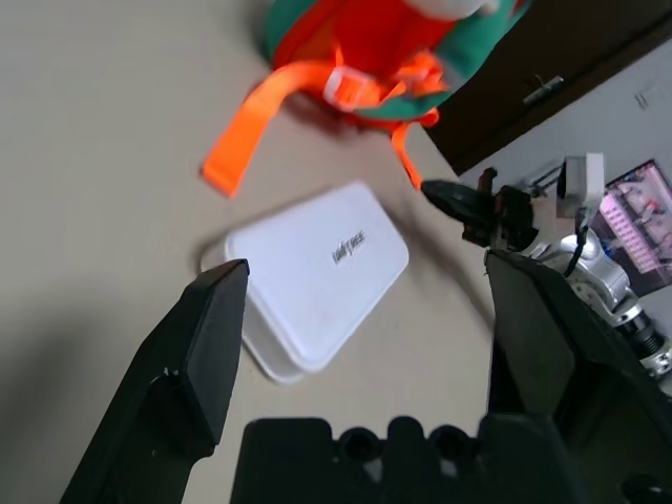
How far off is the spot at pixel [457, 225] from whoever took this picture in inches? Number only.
24.2
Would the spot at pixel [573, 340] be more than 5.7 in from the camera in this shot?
no
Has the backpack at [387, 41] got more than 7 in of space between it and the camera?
yes
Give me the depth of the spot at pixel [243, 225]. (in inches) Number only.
10.3
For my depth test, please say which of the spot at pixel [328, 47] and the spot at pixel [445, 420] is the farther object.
spot at pixel [328, 47]
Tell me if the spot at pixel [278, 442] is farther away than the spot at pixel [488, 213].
no
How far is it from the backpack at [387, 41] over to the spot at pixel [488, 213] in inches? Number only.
7.8
